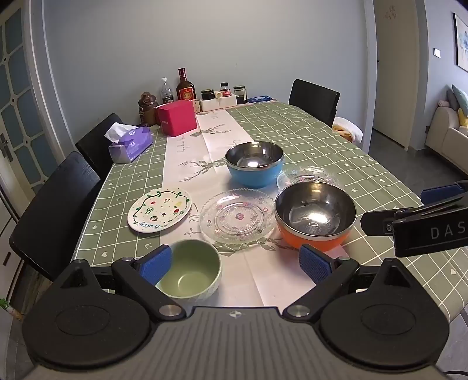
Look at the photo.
<question>6 cm of clearance, enough for the blue bowl at (252, 156)? (yes/no)</question>
<answer>no</answer>
<question>Between the small white painted plate at (160, 209) and the green bowl at (192, 277), which is further from where the shot was taken?</question>
<answer>the small white painted plate</answer>
<question>Estimate the camera's range to the blue bowl at (252, 156). Give it in centimetres.</question>
<answer>around 50.2 cm</answer>
